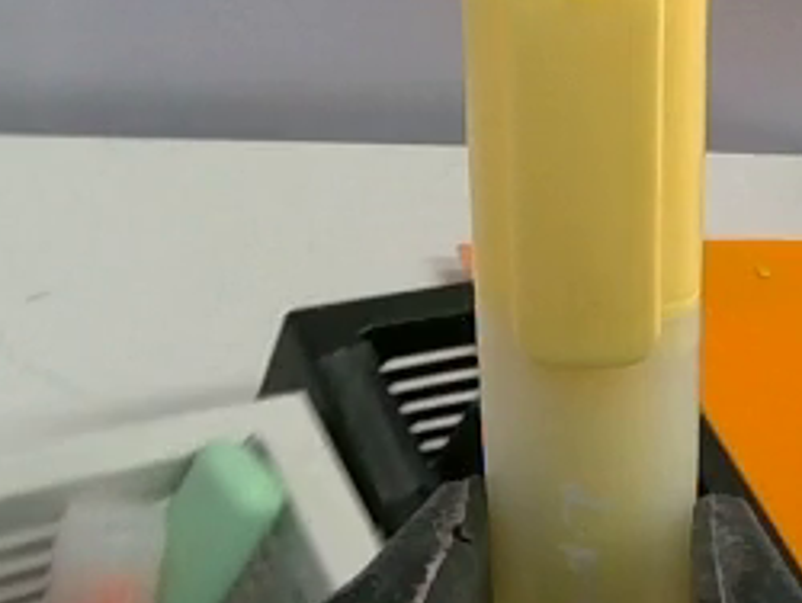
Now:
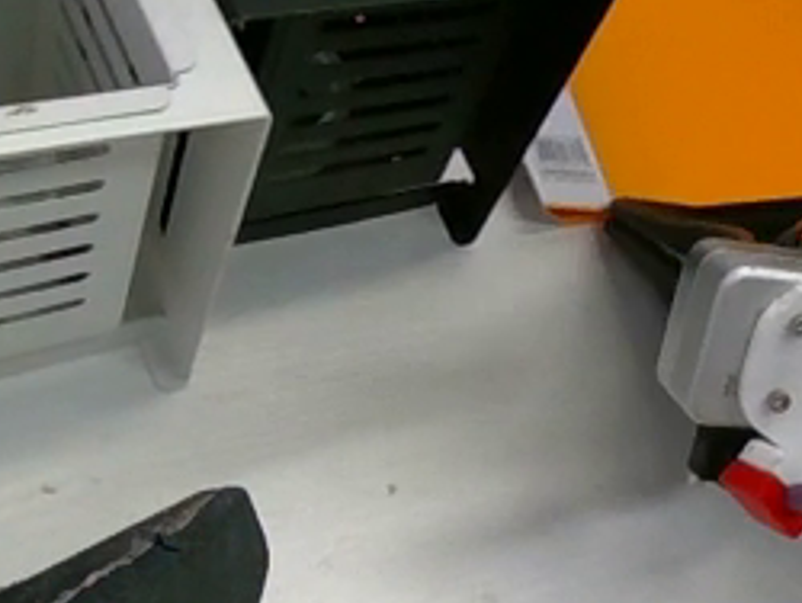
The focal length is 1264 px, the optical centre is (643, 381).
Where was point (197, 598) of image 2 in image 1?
on the gripper
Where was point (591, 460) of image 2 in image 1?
out of view
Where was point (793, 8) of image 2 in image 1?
out of view
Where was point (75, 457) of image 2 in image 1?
out of view
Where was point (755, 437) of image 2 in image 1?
out of view
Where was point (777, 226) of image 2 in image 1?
out of view
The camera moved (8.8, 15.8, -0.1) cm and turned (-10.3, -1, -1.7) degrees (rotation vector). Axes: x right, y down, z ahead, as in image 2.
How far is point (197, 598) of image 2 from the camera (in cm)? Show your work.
In image 1: it moves with the camera, so can't triangulate
Depth ≈ 13.3 cm
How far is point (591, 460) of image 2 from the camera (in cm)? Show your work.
In image 1: out of view, so can't triangulate
Depth ≈ 41.7 cm
